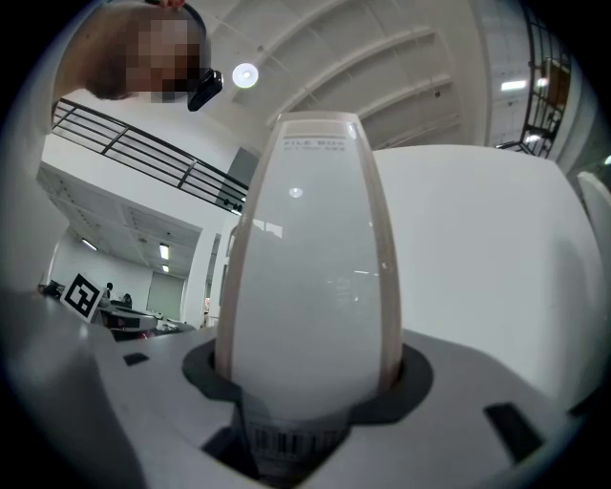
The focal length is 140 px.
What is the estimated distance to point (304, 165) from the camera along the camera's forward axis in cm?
8.5

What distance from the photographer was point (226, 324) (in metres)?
0.059

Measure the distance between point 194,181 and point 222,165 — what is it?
0.845 m

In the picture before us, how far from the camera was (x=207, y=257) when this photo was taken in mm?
1821

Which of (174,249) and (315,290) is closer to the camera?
(315,290)

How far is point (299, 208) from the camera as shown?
7.7 centimetres

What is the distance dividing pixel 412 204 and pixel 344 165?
1244 millimetres

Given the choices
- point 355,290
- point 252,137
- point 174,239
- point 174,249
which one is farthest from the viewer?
point 252,137

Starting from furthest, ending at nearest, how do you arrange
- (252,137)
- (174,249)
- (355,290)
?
(252,137), (174,249), (355,290)

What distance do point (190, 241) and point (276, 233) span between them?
320.5cm

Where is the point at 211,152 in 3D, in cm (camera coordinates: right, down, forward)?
(-198.5, -196.4, 239.3)

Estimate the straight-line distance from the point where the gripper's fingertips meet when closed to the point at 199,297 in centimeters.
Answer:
213.2

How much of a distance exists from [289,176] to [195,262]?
2.195m

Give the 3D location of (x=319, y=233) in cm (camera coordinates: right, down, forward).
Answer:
(0.7, -0.6, 7.2)

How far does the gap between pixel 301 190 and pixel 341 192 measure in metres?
0.023

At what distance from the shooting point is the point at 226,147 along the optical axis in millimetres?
2698

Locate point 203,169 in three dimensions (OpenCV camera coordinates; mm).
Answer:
(-1921, -1435, 2189)

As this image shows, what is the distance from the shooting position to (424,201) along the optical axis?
3.010 ft

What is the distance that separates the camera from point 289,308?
62 millimetres

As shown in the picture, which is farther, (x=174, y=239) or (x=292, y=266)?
(x=174, y=239)

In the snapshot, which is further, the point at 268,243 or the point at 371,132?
the point at 371,132

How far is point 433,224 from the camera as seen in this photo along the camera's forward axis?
826 millimetres

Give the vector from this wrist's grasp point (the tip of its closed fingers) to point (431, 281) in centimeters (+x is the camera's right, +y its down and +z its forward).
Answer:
(80.7, 17.3, 62.4)

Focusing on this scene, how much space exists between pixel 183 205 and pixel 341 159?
2384 millimetres

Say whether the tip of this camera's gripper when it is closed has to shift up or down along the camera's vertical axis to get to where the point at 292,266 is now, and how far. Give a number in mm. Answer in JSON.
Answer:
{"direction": "up", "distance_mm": 43}

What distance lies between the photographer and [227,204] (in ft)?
8.190

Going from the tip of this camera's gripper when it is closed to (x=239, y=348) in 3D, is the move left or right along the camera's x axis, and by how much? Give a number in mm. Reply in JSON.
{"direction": "left", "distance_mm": 25}
